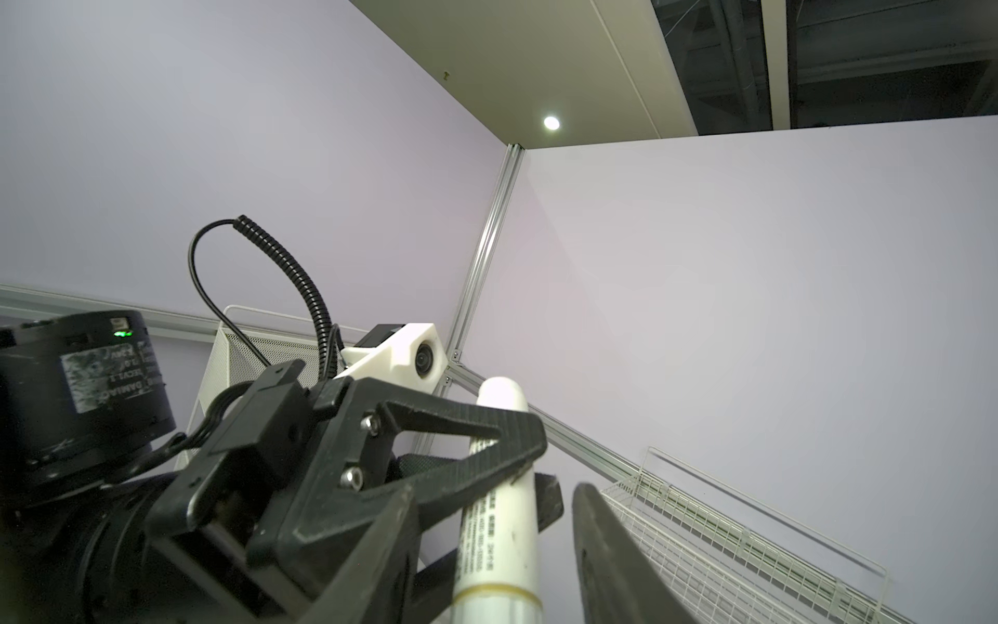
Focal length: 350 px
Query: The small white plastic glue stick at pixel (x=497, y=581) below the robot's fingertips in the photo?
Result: yes
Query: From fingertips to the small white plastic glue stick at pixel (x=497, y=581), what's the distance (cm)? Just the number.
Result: 1.6
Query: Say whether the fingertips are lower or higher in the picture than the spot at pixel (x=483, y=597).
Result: higher
